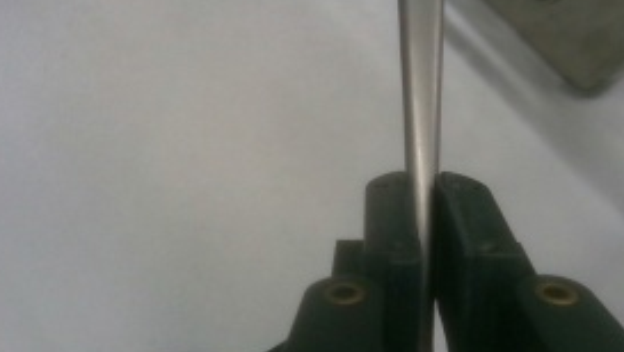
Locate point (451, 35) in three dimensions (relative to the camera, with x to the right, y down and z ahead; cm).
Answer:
(6.0, -6.1, 20.8)

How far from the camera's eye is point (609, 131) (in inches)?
7.38

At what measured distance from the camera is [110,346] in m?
0.196

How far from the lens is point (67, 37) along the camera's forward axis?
23.4 cm

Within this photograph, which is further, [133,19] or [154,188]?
[133,19]

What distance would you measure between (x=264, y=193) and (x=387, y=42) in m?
0.083

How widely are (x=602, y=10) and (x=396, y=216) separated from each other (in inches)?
4.67

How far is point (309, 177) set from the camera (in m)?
0.202

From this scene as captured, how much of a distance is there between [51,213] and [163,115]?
0.192 feet

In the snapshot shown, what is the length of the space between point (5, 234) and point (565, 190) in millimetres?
223

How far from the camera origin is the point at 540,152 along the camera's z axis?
19.0 cm

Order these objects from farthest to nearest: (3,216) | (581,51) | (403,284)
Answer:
(3,216)
(581,51)
(403,284)

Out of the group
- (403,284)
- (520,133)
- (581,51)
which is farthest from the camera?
(520,133)

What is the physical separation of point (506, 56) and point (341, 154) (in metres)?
0.082

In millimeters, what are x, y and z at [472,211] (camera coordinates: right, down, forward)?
(27, 6, 80)

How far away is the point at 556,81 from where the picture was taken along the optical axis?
19.6 cm

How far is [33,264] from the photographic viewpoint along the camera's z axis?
0.686ft

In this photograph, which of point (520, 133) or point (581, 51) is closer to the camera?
point (581, 51)

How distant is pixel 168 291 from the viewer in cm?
19.8

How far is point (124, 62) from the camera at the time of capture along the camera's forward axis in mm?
227

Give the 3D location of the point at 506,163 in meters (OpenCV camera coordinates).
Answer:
(0.078, -0.005, 0.191)

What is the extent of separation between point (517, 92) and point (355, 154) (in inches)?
2.85
